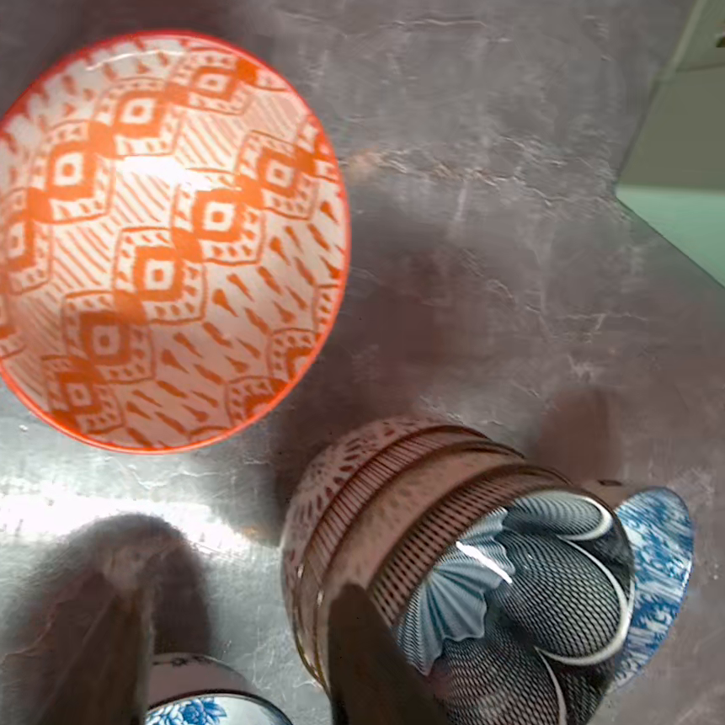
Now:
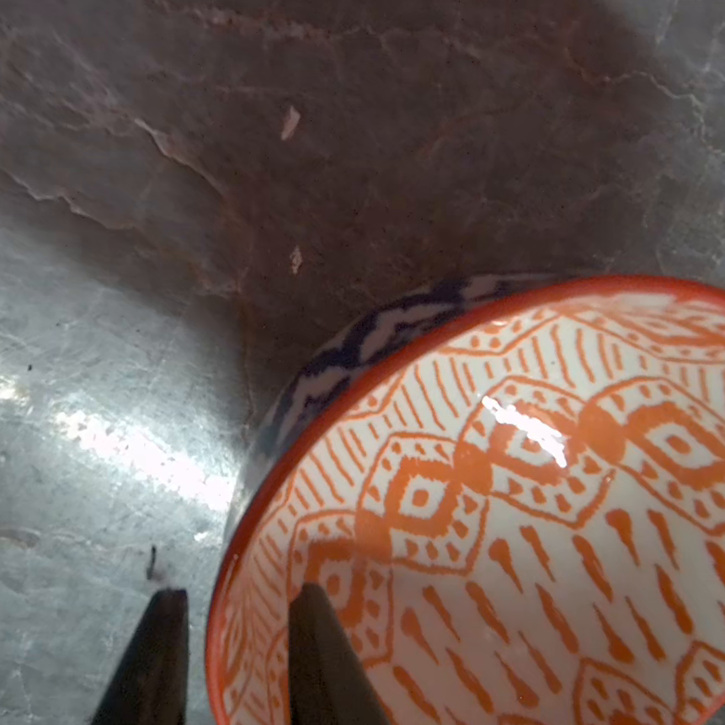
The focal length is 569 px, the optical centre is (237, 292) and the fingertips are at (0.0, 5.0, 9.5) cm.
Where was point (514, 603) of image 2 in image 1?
[233, 324]
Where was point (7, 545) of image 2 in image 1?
out of view
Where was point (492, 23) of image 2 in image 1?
out of view
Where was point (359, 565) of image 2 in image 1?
[124, 328]
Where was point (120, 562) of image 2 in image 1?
out of view
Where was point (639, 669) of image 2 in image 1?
[296, 320]
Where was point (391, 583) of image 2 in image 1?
[150, 336]
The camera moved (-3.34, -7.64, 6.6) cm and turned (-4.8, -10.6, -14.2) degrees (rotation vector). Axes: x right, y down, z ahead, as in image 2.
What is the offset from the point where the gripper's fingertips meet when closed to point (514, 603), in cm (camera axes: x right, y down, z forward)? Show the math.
In image 1: (233, 324)
Lens distortion: small
Corrected for the turn = (233, 324) rotated by (4.8, 10.6, 14.2) degrees = (336, 288)
Disparity in y = 288 − 603 = -315 px
Pixels from centre = 288 − 292 = -4 px
Depth = (focal length × move down − pixels from centre × move ahead) / disparity = (569 × (-7.64) − (-4) × 6.6) / (-315) = (-4347.16 − (-26.4)) / (-315) = -4320.76 / (-315) = 13.7 cm
Right of the camera ≈ 6.7 cm
Down from the camera ≈ 7.0 cm
Offset = (right, down, depth) − fingertips = (6.7, 7.0, 13.7) − (0.0, 5.0, 9.5) = (6.7, 2.0, 4.2) cm
Between the fingers? no
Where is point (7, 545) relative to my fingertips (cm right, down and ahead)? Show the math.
In image 1: out of view, so can't triangulate
Depth by eye ≈ 14.5 cm
Right of the camera ≈ -5.8 cm
Down from the camera ≈ 6.0 cm
Offset = (right, down, depth) − fingertips = (-5.8, 6.0, 14.5) − (0.0, 5.0, 9.5) = (-5.8, 1.0, 5.0) cm
Between the fingers? no
